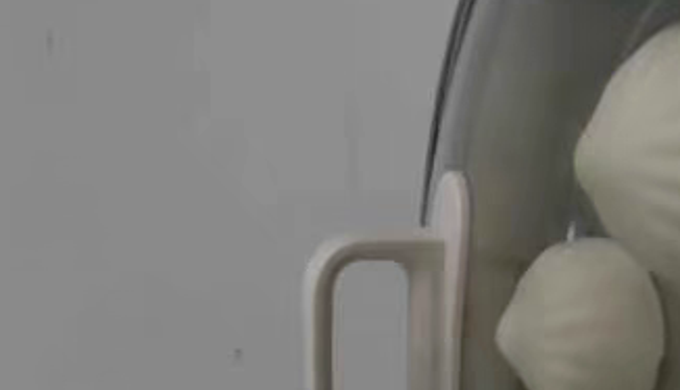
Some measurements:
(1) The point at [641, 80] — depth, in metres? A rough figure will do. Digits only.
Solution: 0.19
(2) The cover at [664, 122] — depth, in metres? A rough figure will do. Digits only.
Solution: 0.19
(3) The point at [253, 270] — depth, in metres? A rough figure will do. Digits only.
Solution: 0.50
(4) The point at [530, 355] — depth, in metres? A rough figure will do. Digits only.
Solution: 0.27
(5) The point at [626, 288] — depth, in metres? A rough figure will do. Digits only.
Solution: 0.26
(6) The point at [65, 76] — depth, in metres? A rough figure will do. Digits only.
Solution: 0.48
